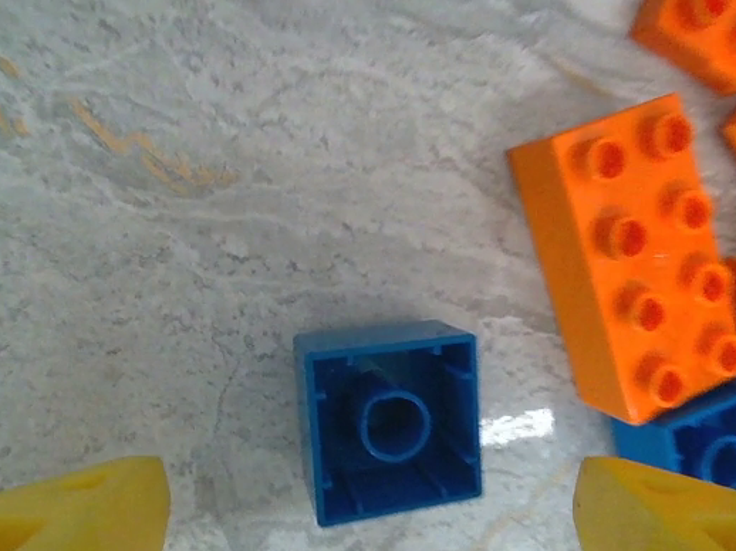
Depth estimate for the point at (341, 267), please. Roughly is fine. 0.12 meters, roughly.
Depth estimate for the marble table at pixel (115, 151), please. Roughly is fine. 0.11 meters, roughly.
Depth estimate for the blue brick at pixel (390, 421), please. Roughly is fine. 0.11 meters, roughly.
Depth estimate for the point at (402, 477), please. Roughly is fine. 0.11 meters, roughly.
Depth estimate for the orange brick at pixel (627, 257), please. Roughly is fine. 0.11 meters, roughly.
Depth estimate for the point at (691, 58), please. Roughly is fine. 0.13 meters, roughly.
